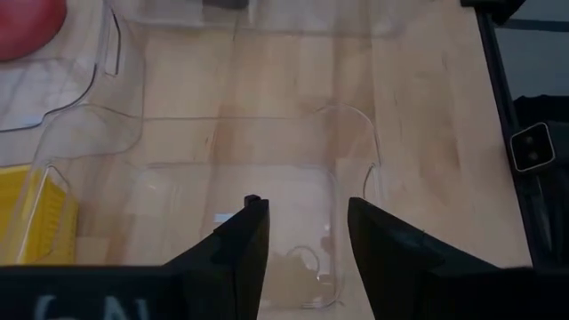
Distance from the fingertips to the yellow basket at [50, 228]: 0.280 metres.
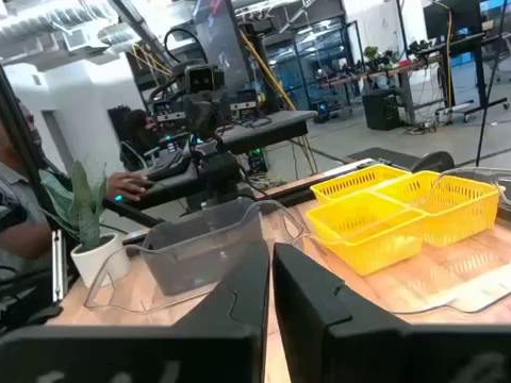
Distance from the fingertips to the small yellow basket at [457, 212]: 0.427 metres.
